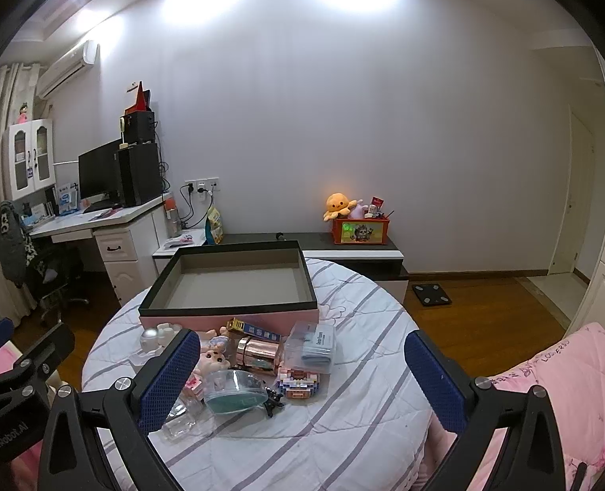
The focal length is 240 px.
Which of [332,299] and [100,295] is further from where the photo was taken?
[100,295]

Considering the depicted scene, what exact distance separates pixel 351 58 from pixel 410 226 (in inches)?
48.28

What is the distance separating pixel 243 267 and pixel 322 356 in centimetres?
32.9

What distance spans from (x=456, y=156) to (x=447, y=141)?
13.2 cm

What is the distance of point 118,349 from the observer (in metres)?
0.285

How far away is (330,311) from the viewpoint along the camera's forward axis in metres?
0.403

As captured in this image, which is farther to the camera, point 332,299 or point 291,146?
point 291,146

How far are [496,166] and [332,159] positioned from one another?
1.377 meters

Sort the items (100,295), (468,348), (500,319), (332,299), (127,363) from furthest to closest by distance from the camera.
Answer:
(100,295) → (500,319) → (468,348) → (332,299) → (127,363)

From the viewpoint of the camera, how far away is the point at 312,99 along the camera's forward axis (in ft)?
4.309

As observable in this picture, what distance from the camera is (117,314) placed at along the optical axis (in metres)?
0.370

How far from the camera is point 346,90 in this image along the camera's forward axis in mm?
1285

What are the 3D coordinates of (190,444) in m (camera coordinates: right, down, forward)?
(-0.121, 0.209, 0.174)

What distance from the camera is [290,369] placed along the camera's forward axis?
0.267 metres

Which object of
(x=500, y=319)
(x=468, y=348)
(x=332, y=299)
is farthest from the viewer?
(x=500, y=319)

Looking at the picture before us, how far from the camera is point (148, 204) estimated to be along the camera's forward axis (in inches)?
48.76

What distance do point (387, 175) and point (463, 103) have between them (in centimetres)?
87.9

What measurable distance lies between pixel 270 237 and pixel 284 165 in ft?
1.532

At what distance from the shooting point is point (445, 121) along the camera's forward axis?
1.339 metres

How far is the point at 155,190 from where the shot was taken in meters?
1.362

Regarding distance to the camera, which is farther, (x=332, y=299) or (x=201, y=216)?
(x=201, y=216)

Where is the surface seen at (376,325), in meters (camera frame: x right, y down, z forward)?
(0.119, 0.127, 0.365)

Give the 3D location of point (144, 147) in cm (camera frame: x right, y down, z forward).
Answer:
(-95.2, -61.5, 117.9)
